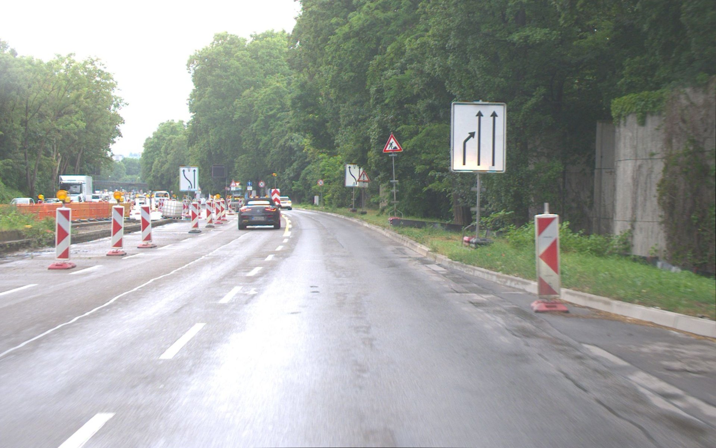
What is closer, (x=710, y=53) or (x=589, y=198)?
(x=710, y=53)

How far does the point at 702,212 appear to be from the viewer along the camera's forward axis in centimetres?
2667

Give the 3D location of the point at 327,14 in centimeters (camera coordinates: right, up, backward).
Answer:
(-163, 1203, -7539)

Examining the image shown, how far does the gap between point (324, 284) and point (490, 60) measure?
650 inches

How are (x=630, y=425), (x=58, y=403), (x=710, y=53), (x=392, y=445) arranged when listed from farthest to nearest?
1. (x=710, y=53)
2. (x=58, y=403)
3. (x=630, y=425)
4. (x=392, y=445)

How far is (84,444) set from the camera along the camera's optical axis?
789 cm

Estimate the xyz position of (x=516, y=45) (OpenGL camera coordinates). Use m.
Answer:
(4.97, 5.34, -39.47)

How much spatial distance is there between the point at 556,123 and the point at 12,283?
20936 millimetres

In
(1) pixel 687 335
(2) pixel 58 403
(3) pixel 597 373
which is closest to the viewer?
(2) pixel 58 403

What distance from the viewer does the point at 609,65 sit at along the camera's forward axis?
1767 inches

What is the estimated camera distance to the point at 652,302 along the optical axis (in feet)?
52.3

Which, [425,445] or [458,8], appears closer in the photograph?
[425,445]

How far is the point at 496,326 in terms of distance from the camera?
14656 millimetres

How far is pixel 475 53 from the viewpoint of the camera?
38.0m

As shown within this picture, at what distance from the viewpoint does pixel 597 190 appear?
43.9m

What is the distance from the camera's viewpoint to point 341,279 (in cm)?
2227

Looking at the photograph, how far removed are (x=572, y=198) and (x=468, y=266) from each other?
62.7ft

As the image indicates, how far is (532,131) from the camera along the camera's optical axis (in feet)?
123

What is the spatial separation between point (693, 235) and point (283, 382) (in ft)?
59.6

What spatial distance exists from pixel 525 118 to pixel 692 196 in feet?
34.6

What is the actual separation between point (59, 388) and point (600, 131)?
112 feet

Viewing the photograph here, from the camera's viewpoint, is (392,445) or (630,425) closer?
(392,445)

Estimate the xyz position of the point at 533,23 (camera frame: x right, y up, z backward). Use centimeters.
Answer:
(524, 571, -3762)
